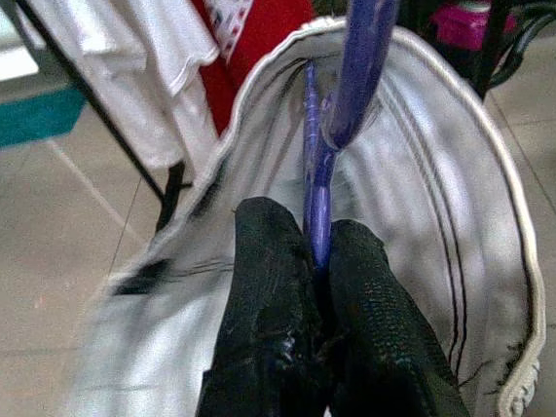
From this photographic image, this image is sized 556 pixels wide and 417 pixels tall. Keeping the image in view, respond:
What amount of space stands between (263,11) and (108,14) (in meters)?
0.228

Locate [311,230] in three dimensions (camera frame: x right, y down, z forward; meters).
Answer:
(0.007, 0.005, 0.085)

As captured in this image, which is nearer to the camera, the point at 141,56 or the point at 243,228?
the point at 243,228

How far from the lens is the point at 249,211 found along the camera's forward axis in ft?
0.289

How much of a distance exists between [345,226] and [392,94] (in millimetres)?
67

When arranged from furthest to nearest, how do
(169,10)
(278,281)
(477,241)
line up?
1. (169,10)
2. (477,241)
3. (278,281)

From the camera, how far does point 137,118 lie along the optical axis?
730mm

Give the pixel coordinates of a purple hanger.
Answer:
(331, 136)

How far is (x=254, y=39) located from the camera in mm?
639

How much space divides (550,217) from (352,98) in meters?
0.989

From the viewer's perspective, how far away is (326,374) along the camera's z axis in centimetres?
6.1

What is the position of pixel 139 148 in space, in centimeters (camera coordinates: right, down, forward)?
(-27.7, -12.0, 78.8)

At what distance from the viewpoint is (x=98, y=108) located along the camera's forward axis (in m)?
0.840

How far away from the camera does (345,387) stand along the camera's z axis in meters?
0.064

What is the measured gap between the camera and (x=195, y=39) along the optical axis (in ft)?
1.880

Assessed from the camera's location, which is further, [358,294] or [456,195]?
[456,195]

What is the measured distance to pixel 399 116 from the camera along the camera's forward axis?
133 millimetres

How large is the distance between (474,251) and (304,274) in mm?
75
